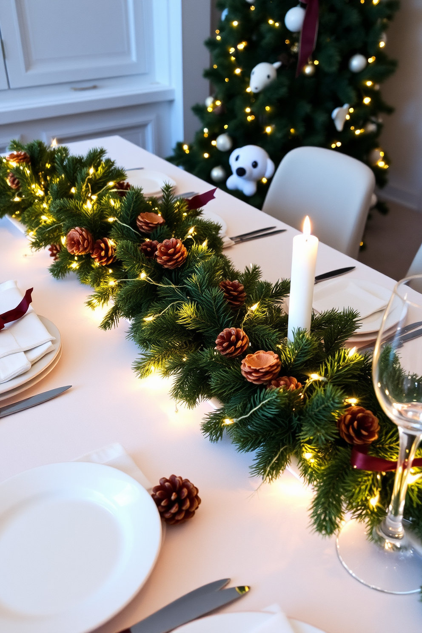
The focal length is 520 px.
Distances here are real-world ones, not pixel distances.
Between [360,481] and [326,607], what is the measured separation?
122 mm

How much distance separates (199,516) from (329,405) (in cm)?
20

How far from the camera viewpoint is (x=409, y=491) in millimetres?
526

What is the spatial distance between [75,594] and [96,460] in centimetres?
17

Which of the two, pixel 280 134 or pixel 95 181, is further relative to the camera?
pixel 280 134

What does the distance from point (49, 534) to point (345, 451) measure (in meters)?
0.33

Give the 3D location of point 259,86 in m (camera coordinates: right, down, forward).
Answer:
(0.22, -1.04, 2.37)

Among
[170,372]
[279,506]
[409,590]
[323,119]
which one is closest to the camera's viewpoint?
[409,590]

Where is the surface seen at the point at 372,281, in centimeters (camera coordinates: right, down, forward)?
(32, -7, 104)

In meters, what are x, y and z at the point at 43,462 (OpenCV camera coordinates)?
(-0.21, 0.18, 0.65)

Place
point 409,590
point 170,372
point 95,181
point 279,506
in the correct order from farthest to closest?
point 95,181 → point 170,372 → point 279,506 → point 409,590

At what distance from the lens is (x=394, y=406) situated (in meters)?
0.49

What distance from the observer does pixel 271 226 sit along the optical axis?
1255mm

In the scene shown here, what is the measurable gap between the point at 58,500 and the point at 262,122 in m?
2.43

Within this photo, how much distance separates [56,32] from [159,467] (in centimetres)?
259

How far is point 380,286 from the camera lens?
0.98 metres

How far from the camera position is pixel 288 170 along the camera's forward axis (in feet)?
5.26

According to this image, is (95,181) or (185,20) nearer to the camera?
(95,181)

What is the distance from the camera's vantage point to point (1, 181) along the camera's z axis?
4.03 ft

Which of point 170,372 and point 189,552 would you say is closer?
point 189,552

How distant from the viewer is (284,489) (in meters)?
0.63

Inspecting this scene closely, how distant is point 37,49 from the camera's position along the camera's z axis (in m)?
2.57

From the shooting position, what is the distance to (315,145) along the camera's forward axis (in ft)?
8.03
